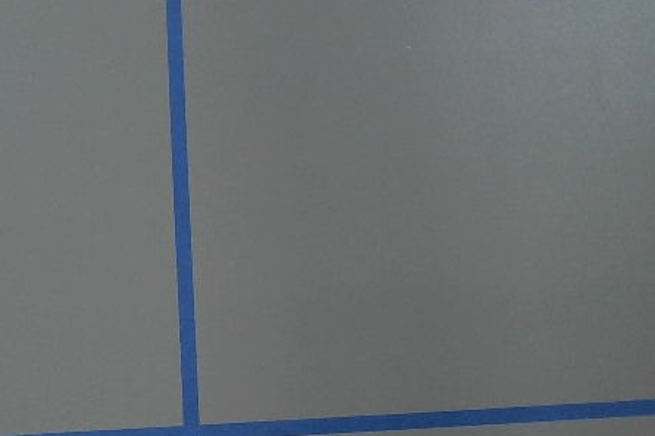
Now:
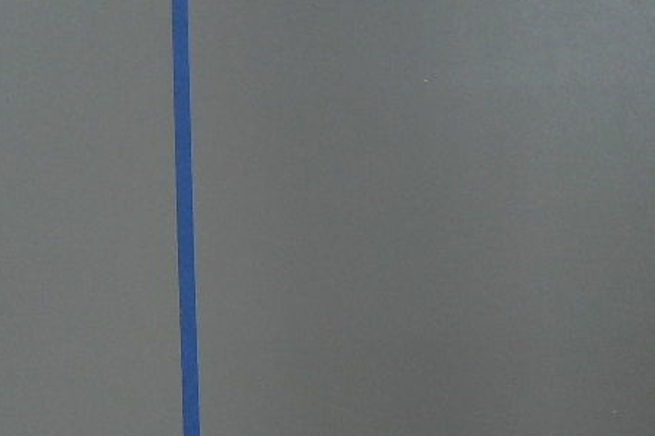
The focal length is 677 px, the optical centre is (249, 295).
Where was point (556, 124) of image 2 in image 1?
[534, 86]
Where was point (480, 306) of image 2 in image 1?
[467, 261]
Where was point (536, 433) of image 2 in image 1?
[525, 383]
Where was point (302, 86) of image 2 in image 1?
[291, 55]
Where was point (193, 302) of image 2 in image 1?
[189, 261]
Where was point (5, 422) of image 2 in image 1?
[8, 379]
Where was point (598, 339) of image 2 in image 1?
[583, 290]
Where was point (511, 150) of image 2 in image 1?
[492, 112]
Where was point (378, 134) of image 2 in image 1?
[364, 99]
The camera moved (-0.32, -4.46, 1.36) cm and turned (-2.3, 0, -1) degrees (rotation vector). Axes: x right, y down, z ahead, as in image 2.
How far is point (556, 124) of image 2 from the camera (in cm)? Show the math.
Same point in image 1: (534, 86)
Lens distortion: small
With the camera's turn undone = (534, 86) rotated by (2.3, 0, 1) degrees = (542, 61)
Parallax in y = 61 - 124 = -63 px
Pixels from centre = 61 - 295 = -234 px
Depth = (focal length * move down - pixels from centre * move ahead) / parallax = (677 * (-4.46) - (-234) * 1.36) / (-63) = (-3019.42 - (-318.24)) / (-63) = -2701.18 / (-63) = 42.9 cm
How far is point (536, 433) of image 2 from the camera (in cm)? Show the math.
Same point in image 1: (525, 383)
Lens distortion: small
With the camera's turn undone = (525, 383) rotated by (2.3, 0, 1) degrees = (522, 360)
Parallax in y = 360 - 433 = -73 px
Pixels from centre = 360 - 295 = 65 px
Depth = (focal length * move down - pixels from centre * move ahead) / parallax = (677 * (-4.46) - 65 * 1.36) / (-73) = (-3019.42 - 88.4) / (-73) = -3107.82 / (-73) = 42.6 cm
